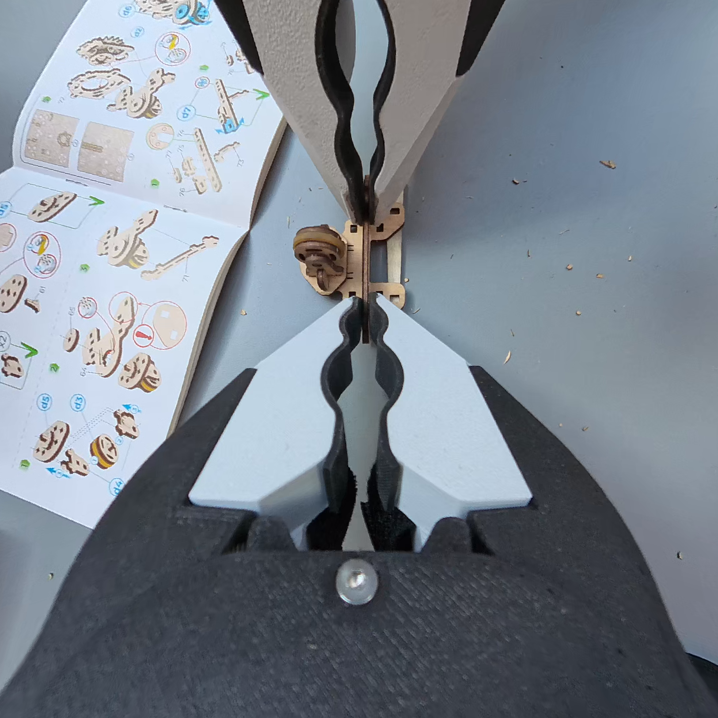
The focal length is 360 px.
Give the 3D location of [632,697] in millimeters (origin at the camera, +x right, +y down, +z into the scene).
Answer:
(31, 38, 42)

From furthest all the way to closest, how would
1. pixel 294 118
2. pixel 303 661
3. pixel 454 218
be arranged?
1. pixel 454 218
2. pixel 294 118
3. pixel 303 661

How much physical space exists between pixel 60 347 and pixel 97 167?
95mm

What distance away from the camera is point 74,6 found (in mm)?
197

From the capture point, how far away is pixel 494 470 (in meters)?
0.07

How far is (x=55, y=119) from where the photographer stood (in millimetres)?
184

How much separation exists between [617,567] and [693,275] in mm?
154

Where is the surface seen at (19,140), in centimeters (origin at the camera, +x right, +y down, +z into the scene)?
(-18.2, -11.9, 18.8)

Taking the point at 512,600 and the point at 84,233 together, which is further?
the point at 84,233

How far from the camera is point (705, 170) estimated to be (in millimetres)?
148

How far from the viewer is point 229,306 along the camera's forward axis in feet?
0.56

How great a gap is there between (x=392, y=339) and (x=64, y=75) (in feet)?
0.79

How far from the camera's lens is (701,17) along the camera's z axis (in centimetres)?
15.3

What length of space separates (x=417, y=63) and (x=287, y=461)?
111 mm

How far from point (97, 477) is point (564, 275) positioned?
0.752ft

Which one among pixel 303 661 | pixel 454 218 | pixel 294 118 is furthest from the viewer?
pixel 454 218

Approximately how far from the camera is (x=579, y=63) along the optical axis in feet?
0.52

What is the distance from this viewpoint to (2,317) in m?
0.18

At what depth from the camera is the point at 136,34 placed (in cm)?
18.8

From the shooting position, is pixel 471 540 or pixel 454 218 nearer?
pixel 471 540

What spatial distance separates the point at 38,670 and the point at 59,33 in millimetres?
301

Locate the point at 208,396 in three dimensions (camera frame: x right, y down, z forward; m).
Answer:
(-0.069, 0.016, 0.169)
